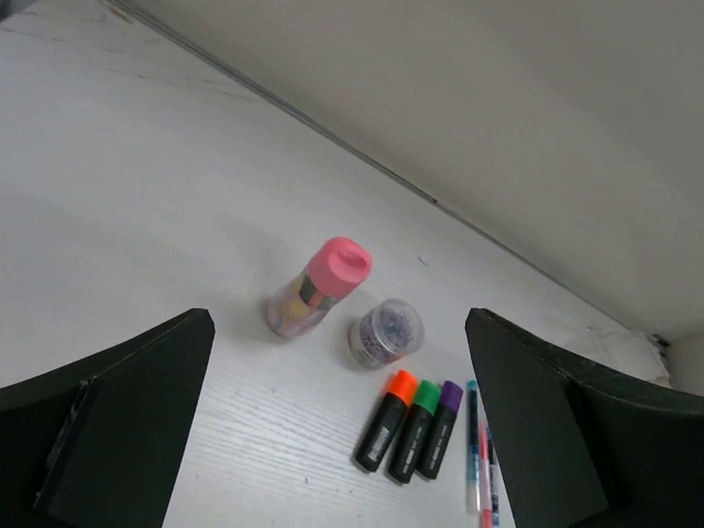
> Out of the orange-capped highlighter located at [397, 400] and the purple-capped highlighter located at [451, 398], which is closer to the end effector? Reply in plain English.
For the orange-capped highlighter located at [397, 400] versus the purple-capped highlighter located at [451, 398], the item nearer the tool tip is the orange-capped highlighter.
